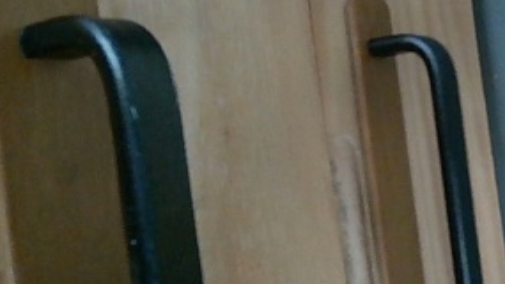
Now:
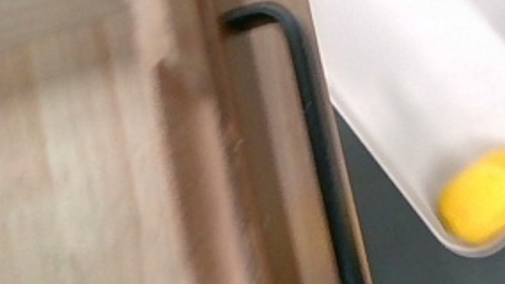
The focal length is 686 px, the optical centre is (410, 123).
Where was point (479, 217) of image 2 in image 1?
out of view
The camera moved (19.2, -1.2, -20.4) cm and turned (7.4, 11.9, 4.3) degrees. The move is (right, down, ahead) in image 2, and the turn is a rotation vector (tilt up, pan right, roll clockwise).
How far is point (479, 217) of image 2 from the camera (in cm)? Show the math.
Match in image 1: out of view, so can't triangulate
Estimated depth ~ 47.2 cm
